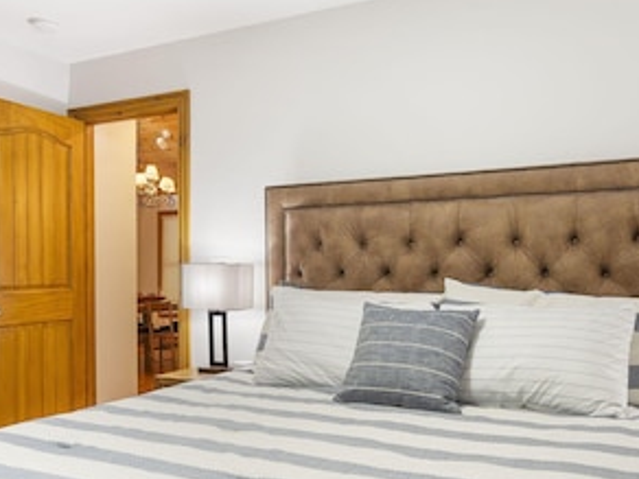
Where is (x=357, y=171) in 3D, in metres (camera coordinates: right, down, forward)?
(0.18, -0.31, 3.29)

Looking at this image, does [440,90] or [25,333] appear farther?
[25,333]

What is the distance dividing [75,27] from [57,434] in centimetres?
251

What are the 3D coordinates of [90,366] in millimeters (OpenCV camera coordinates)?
(-1368, 762, 4110)

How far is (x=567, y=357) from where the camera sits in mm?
2082

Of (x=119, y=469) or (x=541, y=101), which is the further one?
(x=541, y=101)

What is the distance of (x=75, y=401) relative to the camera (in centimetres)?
399

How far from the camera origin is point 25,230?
369 cm

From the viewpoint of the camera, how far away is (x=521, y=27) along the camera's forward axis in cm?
295

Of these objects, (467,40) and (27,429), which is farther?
(467,40)

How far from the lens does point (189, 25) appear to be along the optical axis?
3.61m

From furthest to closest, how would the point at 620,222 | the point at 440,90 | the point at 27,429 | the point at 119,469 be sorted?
the point at 440,90, the point at 620,222, the point at 27,429, the point at 119,469

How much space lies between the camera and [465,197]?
9.74 ft

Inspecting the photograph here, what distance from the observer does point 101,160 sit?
4.49m

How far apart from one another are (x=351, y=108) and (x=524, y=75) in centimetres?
80

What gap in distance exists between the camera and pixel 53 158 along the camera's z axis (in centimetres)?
390

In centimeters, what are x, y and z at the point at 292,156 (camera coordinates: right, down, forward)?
(-14, -41, 347)

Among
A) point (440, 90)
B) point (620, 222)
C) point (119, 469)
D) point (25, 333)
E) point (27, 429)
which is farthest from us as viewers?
point (25, 333)

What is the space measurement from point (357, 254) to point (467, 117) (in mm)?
764

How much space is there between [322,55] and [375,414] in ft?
6.45

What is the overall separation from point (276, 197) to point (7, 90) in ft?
5.58

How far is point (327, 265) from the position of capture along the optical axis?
323 cm

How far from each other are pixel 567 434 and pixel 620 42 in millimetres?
1684
